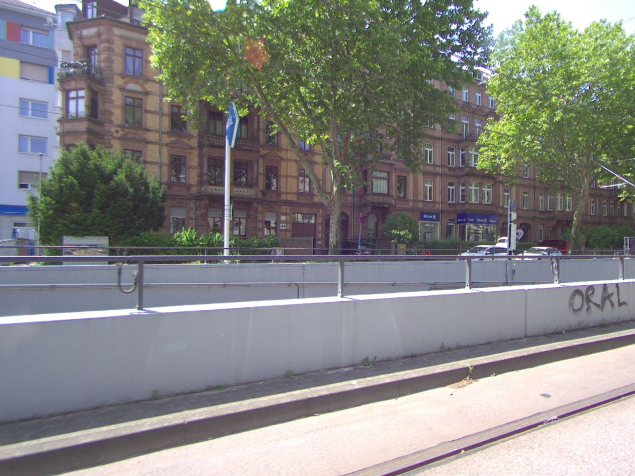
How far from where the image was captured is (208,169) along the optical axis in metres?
31.5

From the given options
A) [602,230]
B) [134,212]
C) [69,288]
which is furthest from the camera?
[602,230]

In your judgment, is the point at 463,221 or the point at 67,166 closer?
the point at 67,166

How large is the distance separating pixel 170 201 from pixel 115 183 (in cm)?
674

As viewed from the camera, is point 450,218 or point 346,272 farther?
point 450,218

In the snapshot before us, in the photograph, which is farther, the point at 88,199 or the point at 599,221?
the point at 599,221

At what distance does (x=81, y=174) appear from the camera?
22325mm

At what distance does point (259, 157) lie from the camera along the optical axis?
32864 millimetres

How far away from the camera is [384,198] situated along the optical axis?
3669cm

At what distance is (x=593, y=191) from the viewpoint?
179 ft

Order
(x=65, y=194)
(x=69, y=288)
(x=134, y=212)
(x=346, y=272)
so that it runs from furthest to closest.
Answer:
(x=134, y=212) → (x=65, y=194) → (x=346, y=272) → (x=69, y=288)

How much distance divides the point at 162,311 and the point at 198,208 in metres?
20.5

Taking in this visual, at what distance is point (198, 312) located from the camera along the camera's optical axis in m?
11.3

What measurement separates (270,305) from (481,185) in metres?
38.5

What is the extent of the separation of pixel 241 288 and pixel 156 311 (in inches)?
90.2

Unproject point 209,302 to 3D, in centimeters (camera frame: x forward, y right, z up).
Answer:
(1149, -302, -175)

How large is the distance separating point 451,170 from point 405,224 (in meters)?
13.2

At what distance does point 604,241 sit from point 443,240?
26.7m

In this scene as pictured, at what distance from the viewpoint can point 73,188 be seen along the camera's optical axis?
21.9 metres

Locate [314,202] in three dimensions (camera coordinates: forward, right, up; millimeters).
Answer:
(34753, -218, 2958)

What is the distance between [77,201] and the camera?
22.6m

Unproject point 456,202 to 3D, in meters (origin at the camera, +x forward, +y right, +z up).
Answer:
(42.31, 15.09, 3.78)

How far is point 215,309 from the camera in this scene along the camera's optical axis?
1154 centimetres
